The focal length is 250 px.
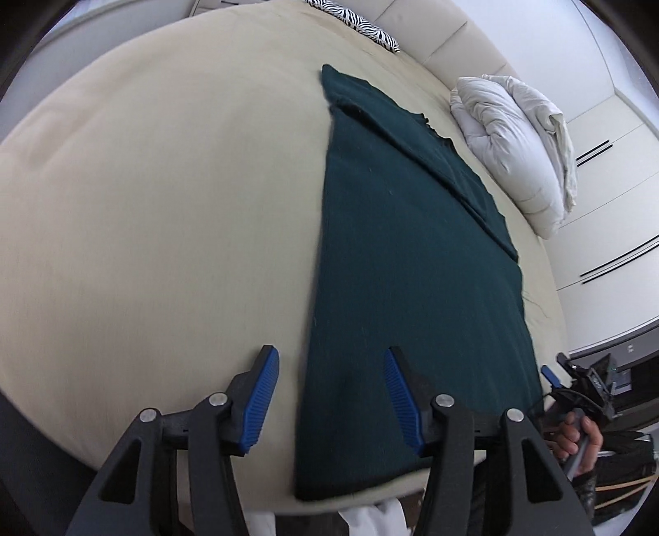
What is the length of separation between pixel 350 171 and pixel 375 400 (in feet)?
0.563

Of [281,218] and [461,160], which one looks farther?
[461,160]

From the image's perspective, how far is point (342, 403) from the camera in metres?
0.129

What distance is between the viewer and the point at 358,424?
129 mm

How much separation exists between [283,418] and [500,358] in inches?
10.77

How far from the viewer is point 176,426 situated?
0.061m

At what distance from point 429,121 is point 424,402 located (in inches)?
24.48

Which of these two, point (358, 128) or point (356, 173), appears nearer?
point (356, 173)

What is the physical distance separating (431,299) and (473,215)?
0.236 m

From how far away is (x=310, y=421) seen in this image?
0.117m

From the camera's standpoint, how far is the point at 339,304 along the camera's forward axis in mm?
148

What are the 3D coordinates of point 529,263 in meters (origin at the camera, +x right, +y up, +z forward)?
(0.575, 0.057, 0.559)

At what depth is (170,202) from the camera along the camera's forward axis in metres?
0.118

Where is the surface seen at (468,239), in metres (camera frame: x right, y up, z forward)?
(0.180, 0.057, 0.292)

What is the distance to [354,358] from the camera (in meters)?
0.142

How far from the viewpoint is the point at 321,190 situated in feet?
0.593

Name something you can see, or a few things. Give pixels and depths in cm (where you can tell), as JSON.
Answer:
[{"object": "cream bed sheet", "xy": [165, 226], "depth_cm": 11.3}, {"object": "zebra-print pillow", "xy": [363, 24]}, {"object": "white folded duvet", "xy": [515, 139], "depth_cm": 50.9}, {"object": "dark green garment", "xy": [412, 268], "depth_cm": 19.6}]

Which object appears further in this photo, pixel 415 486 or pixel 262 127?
pixel 262 127
